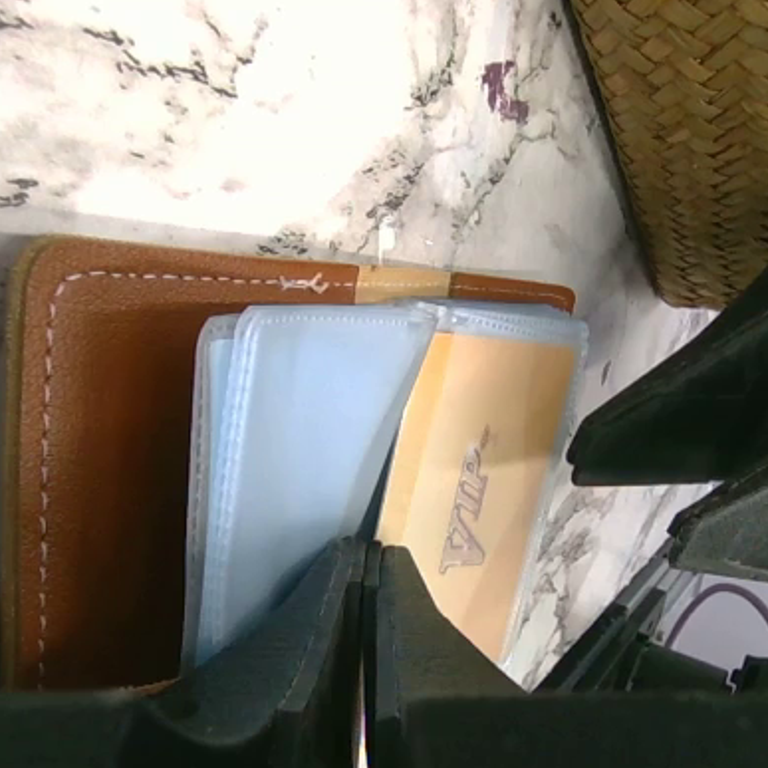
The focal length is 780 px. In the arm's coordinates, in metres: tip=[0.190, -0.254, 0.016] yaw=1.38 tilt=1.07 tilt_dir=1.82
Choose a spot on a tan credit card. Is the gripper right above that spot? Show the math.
Tan credit card: at (481, 429)
Where the gripper would land: (329, 549)
Offset right in the image ≈ 0.032 m
Offset up in the image ≈ 0.016 m
Image right, in the arm's axes = (cos(yaw), sin(yaw)) = (cos(1.38), sin(1.38)) = (0.190, 0.982)
Image up, in the arm's axes = (-sin(yaw), cos(yaw)) = (-0.982, 0.190)
Move = offset right × image right + offset up × image up = 0.032 × (0.190, 0.982) + 0.016 × (-0.982, 0.190) = (-0.010, 0.034) m
Goal = tip + move = (0.190, -0.254) + (-0.010, 0.034) = (0.180, -0.220) m
Length of the move = √((-0.010)² + 0.034²) = 0.035 m
Lined up (within 0.02 m)? 0.035 ≥ 0.02, so no
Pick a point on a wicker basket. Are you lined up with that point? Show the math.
Wicker basket: at (741, 86)
Where the gripper would land: (329, 549)
Offset right in the image ≈ 0.111 m
Offset up in the image ≈ 0.080 m
Image right, in the arm's axes = (cos(yaw), sin(yaw)) = (cos(1.38), sin(1.38)) = (0.190, 0.982)
Image up, in the arm's axes = (-sin(yaw), cos(yaw)) = (-0.982, 0.190)
Move = offset right × image right + offset up × image up = 0.111 × (0.190, 0.982) + 0.080 × (-0.982, 0.190) = (-0.057, 0.124) m
Goal = tip + move = (0.190, -0.254) + (-0.057, 0.124) = (0.133, -0.130) m
Length of the move = √((-0.057)² + 0.124²) = 0.136 m
Lined up (within 0.02 m)? 0.136 ≥ 0.02, so no
